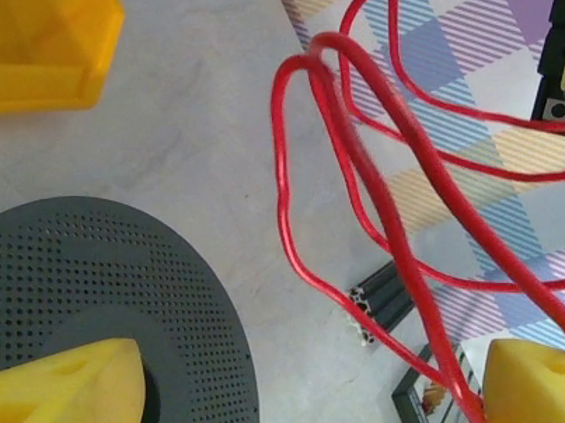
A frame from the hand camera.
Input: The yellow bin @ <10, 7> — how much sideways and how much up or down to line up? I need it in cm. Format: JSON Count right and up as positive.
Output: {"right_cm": -19, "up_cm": 1}
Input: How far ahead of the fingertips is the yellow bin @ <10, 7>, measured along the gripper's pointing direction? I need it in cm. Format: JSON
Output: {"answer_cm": 29}
